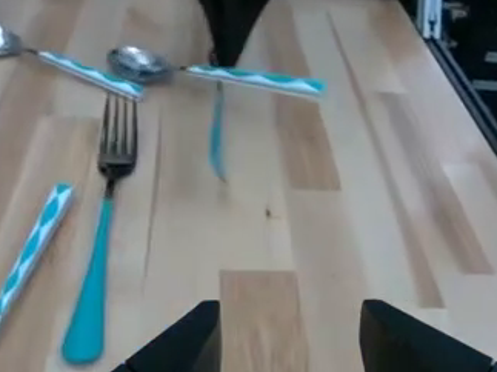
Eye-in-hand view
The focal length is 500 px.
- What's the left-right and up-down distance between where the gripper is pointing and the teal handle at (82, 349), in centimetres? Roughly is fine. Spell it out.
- Left by nine centimetres, down by eight centimetres
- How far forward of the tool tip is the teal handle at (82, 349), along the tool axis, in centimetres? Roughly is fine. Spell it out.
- Twelve centimetres
